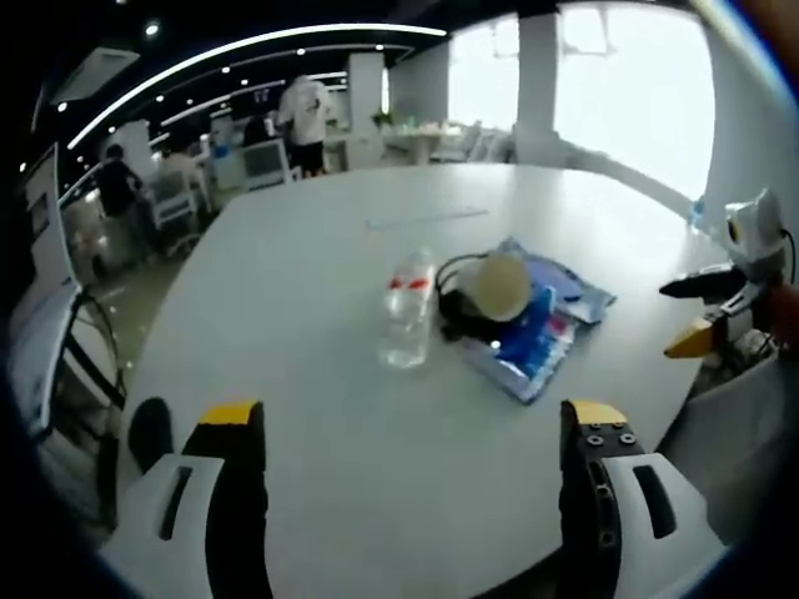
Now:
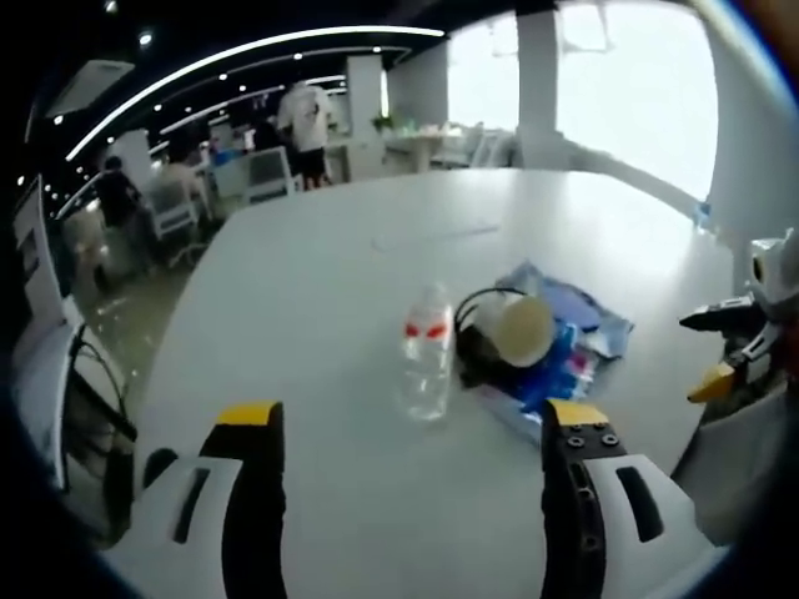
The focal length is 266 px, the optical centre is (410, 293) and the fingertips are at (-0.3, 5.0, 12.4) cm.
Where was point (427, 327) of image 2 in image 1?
[410, 280]
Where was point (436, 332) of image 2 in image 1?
[418, 284]
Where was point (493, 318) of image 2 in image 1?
[474, 279]
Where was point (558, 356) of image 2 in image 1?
[537, 317]
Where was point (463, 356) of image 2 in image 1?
[445, 313]
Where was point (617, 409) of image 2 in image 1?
[599, 373]
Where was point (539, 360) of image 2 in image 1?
[517, 316]
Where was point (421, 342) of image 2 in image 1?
[403, 293]
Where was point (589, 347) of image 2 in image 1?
[570, 313]
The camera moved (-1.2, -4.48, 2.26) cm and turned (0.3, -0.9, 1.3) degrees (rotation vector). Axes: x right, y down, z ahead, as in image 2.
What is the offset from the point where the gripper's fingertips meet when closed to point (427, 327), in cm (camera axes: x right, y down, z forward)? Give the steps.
In image 1: (410, 280)
Lens distortion: small
Corrected for the turn = (410, 280) rotated by (-0.3, 0.9, -1.3) degrees = (414, 281)
Parallax in y = 281 - 327 = -46 px
Pixels from centre = 281 - 293 = -12 px
Depth = (focal length · move down - pixels from centre · move ahead) / parallax = (266 · (-4.48) - (-12) · 2.26) / (-46) = (-1191.68 - (-27.12)) / (-46) = -1164.56 / (-46) = 25.3 cm
Right of the camera = (x - centre x) · depth / focal length = (427 - 410) · 25.3 / 266 = 1.6 cm
Down from the camera = (y - centre y) · depth / focal length = (327 - 293) · 25.3 / 266 = 3.2 cm
Offset = (right, down, depth) - fingertips = (1.6, 3.2, 25.3) - (-0.3, 5.0, 12.4) = (1.9, -1.8, 12.9) cm
Would the fingertips close on that exact spot? no
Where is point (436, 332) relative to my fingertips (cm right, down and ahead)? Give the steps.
In image 1: (418, 284)
Lens distortion: small
Corrected for the turn = (418, 284) rotated by (-0.3, 0.9, -1.3) degrees = (422, 285)
Parallax in y = 285 - 332 = -47 px
Pixels from centre = 285 - 293 = -8 px
Depth = (focal length · move down - pixels from centre · move ahead) / parallax = (266 · (-4.48) - (-8) · 2.26) / (-47) = (-1191.68 - (-18.08)) / (-47) = -1173.6 / (-47) = 25.0 cm
Right of the camera = (x - centre x) · depth / focal length = (436 - 410) · 25.0 / 266 = 2.4 cm
Down from the camera = (y - centre y) · depth / focal length = (332 - 293) · 25.0 / 266 = 3.7 cm
Offset = (right, down, depth) - fingertips = (2.4, 3.7, 25.0) - (-0.3, 5.0, 12.4) = (2.7, -1.3, 12.6) cm
Would the fingertips close on that exact spot? no
